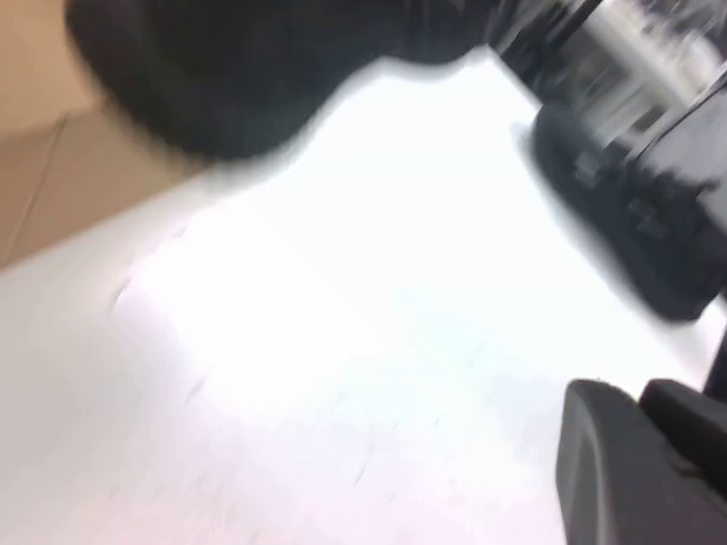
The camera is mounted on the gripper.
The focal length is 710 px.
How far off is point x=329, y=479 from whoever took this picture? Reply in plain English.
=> In camera coordinates, point x=329, y=479 has a depth of 0.413 meters.
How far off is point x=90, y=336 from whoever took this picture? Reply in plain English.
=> In camera coordinates, point x=90, y=336 has a depth of 0.382 meters.
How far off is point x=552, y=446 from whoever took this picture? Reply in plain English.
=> In camera coordinates, point x=552, y=446 has a depth of 0.533 meters.
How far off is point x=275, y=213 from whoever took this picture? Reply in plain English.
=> In camera coordinates, point x=275, y=213 has a depth of 0.510 meters.
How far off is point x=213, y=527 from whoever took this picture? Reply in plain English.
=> In camera coordinates, point x=213, y=527 has a depth of 0.362 meters.
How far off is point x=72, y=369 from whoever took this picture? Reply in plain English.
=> In camera coordinates, point x=72, y=369 has a depth of 0.367 meters.
